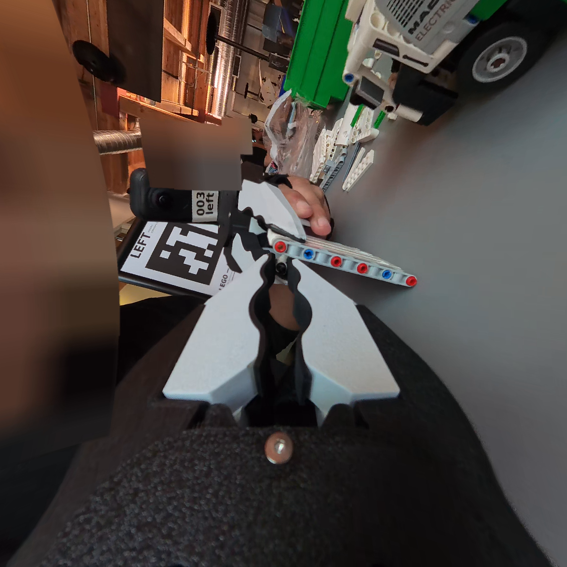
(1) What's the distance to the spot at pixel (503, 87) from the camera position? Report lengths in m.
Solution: It's about 0.117 m away.
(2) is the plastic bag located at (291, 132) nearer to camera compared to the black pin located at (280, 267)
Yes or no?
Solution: No.
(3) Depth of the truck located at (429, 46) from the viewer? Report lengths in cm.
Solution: Approximately 10.4 cm.
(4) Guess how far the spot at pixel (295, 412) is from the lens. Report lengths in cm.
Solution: Approximately 24.0 cm.
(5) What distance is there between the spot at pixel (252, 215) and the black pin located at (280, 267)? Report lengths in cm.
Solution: 6.8 cm
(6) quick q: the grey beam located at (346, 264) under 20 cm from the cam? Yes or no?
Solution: Yes.
